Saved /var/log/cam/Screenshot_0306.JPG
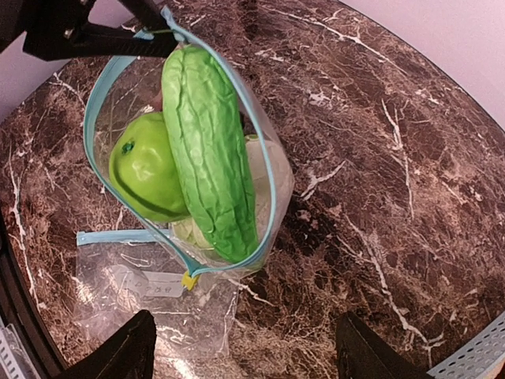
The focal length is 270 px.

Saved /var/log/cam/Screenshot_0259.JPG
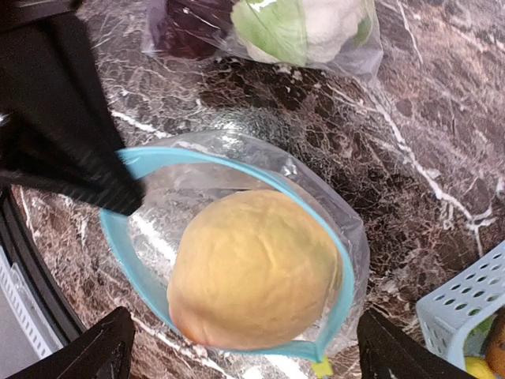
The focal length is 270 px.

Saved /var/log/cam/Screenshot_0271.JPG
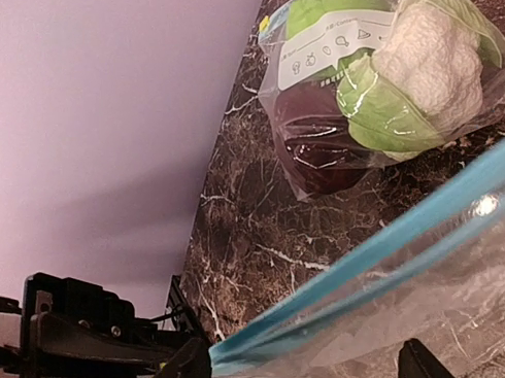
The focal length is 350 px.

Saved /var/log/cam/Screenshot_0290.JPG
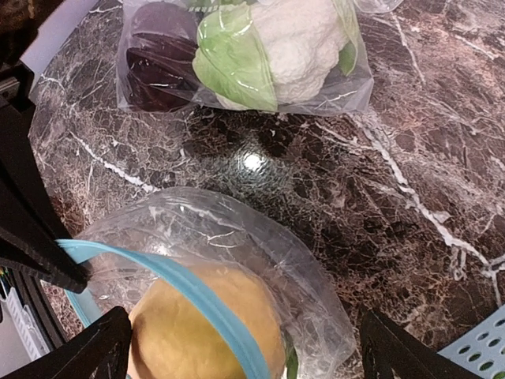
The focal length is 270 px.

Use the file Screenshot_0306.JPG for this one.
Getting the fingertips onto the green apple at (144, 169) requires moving sixty-one millimetres to the left, thirty-two millimetres up and eighty-two millimetres forward.
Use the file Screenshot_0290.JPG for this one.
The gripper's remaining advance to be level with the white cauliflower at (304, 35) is eighty-six millimetres.
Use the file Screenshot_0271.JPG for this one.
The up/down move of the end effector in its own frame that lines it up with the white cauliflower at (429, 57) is seventy-two millimetres up.
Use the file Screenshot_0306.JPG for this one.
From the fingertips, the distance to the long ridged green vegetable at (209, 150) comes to eighty-two millimetres.
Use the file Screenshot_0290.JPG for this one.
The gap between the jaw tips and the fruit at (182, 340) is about twenty-five millimetres.
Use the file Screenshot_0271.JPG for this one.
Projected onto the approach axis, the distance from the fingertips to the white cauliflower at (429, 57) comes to one hundred sixteen millimetres.
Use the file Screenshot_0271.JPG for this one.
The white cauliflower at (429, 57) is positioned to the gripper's right.
